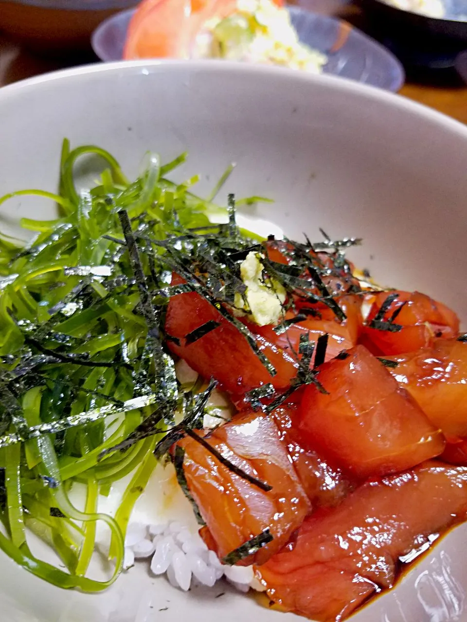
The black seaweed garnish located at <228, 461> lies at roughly 138 millimeters from the camera.
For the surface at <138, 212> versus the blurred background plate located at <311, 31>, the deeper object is the blurred background plate located at <311, 31>.
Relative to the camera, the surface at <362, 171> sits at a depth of 208 millimeters.
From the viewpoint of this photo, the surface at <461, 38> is 311 millimeters away.
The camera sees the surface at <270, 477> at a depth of 140 millimeters.
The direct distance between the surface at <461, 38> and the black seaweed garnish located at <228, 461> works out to 268 millimeters.
